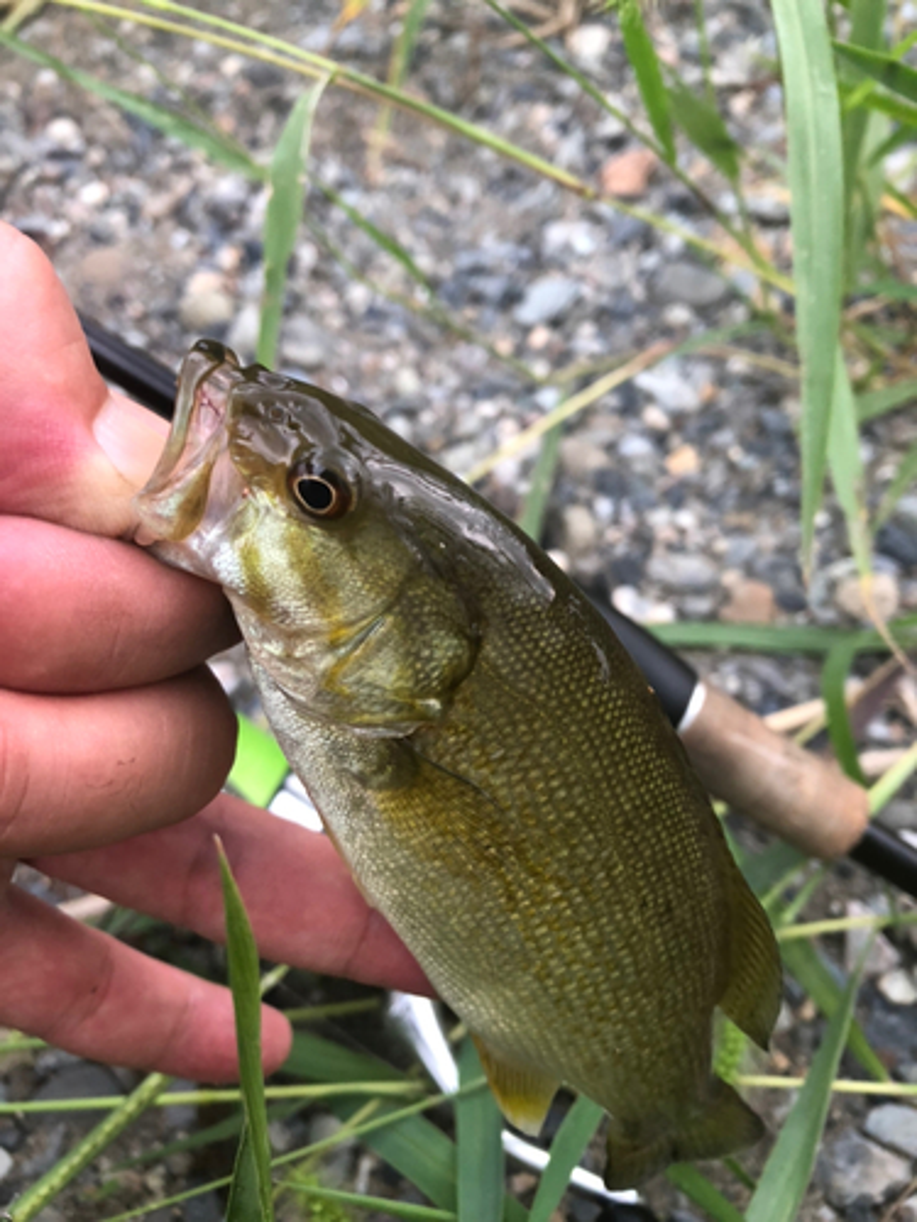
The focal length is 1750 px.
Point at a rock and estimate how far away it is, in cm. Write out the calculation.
Location: (690, 287)
Edge pixels: (656, 279), (727, 292)
Size in pixels = √((727 − 656)² + (292 − 279)²) = 72 px
Real size ≈ 2.4 cm
Distance = focal length × real size / size in pixels = 1750 × 2.4 / 72 = 58.3 cm
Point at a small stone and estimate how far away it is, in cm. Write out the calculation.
Location: (683, 573)
Edge pixels: (646, 565), (717, 578)
Size in pixels = √((717 − 646)² + (578 − 565)²) = 72 px
Real size ≈ 2.2 cm
Distance = focal length × real size / size in pixels = 1750 × 2.2 / 72 = 53.5 cm
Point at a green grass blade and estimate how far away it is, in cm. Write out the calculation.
Location: (284, 216)
Edge pixels: (262, 362), (319, 81)
Size in pixels = √((319 − 262)² + (362 − 81)²) = 287 px
Real size ≈ 6.3 cm
Distance = focal length × real size / size in pixels = 1750 × 6.3 / 287 = 38.4 cm
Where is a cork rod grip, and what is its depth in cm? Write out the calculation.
Location: (773, 778)
Edge pixels: (693, 722), (857, 839)
Size in pixels = √((857 − 693)² + (839 − 722)²) = 201 px
Real size ≈ 4.8 cm
Distance = focal length × real size / size in pixels = 1750 × 4.8 / 201 = 41.8 cm
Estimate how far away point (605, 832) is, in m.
0.343
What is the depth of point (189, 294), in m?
0.588
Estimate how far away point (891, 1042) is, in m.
0.447
